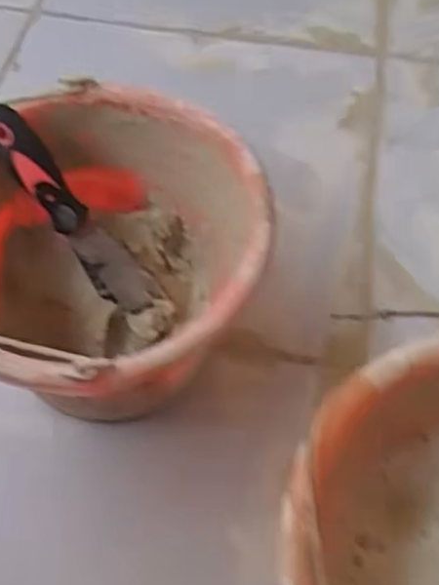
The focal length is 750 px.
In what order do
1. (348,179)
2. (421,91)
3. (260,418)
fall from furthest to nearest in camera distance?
(421,91) > (348,179) > (260,418)

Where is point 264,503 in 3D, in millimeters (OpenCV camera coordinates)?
(33, 152, 540)

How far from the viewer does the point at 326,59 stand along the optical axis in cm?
82.5

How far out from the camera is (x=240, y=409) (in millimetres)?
584

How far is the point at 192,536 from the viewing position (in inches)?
20.80

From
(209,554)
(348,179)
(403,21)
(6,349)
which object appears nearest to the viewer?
(6,349)

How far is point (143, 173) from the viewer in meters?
0.594

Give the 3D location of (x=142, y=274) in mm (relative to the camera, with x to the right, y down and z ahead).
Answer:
(-59, -14, 581)

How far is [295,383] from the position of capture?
600mm

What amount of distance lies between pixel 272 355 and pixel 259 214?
0.514 feet

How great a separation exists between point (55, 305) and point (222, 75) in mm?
370

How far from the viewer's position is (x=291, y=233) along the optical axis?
0.691 meters

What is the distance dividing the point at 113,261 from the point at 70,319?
0.202 ft

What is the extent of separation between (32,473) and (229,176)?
10.24 inches

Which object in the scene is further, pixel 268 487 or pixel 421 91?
pixel 421 91

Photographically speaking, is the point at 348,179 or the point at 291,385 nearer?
the point at 291,385

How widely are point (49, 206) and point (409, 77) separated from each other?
44.2 centimetres

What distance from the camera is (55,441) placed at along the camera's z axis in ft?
1.828

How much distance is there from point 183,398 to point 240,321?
0.082 m

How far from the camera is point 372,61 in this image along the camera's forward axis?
80.7 cm

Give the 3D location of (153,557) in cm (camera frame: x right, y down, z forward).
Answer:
(-4.6, 18.4, 52.2)

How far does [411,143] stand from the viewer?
0.731 metres

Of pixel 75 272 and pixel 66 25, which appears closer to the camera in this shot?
pixel 75 272
